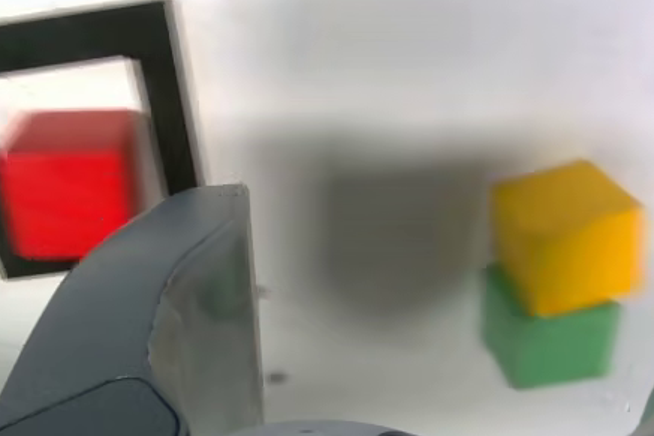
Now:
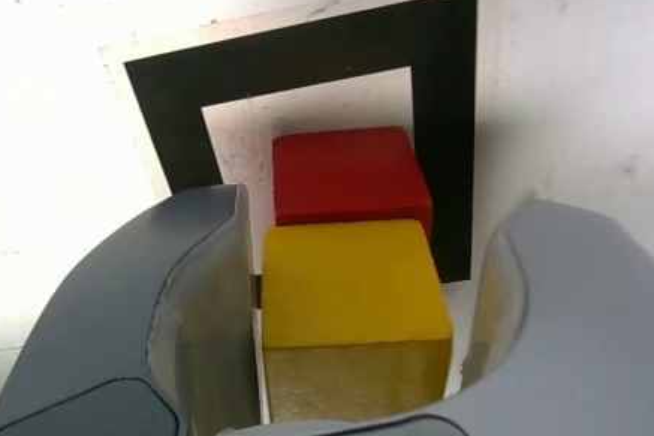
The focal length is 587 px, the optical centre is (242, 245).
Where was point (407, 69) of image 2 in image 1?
[124, 59]
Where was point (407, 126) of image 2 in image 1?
[134, 109]
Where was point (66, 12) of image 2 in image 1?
out of view
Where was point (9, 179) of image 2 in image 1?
out of view
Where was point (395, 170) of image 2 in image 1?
[105, 131]
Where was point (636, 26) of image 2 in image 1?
[289, 39]
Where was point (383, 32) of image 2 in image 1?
[102, 30]
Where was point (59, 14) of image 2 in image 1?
out of view
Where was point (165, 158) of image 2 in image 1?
out of view
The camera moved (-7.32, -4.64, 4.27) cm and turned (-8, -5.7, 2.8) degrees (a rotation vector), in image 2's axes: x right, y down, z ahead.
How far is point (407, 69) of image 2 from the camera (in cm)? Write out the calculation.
Match in image 1: (124, 59)
Lens distortion: small
With the camera's turn undone = (124, 59) rotated by (8, 5.7, -2.8) degrees = (168, -27)
Disparity in x = 168 - 407 = -239 px
Pixels from centre = 168 - 242 = -74 px
Depth = (focal length × move right - pixels from centre × move ahead) / disparity = (587 × (-7.32) - (-74) × 4.27) / (-239) = (-4296.84 - (-315.98)) / (-239) = -3980.86 / (-239) = 16.7 cm
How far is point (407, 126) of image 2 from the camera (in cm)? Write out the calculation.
Match in image 1: (134, 109)
Lens distortion: small
With the camera's turn undone = (134, 109) rotated by (8, 5.7, -2.8) degrees = (182, 26)
Disparity in x = 182 - 407 = -225 px
Pixels from centre = 182 - 242 = -60 px
Depth = (focal length × move right - pixels from centre × move ahead) / disparity = (587 × (-7.32) - (-60) × 4.27) / (-225) = (-4296.84 - (-256.2)) / (-225) = -4040.64 / (-225) = 18.0 cm
